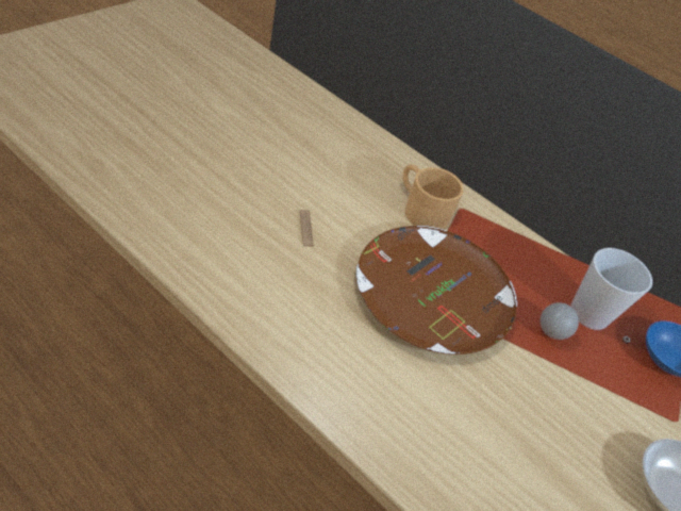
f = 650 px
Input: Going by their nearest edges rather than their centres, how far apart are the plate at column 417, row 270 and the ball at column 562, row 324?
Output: roughly 36 mm
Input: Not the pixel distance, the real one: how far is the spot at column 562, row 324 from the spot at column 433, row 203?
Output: roughly 269 mm
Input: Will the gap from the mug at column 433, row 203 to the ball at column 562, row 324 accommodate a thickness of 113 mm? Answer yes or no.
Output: yes
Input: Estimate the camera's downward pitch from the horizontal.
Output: roughly 46 deg
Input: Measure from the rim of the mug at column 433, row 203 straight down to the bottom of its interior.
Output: roughly 70 mm
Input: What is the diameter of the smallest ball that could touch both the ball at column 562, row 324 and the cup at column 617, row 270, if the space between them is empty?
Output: roughly 27 mm
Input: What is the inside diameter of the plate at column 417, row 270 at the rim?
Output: roughly 246 mm
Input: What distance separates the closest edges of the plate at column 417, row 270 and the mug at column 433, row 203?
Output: roughly 9 mm
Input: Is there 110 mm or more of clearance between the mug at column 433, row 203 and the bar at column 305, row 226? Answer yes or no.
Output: yes
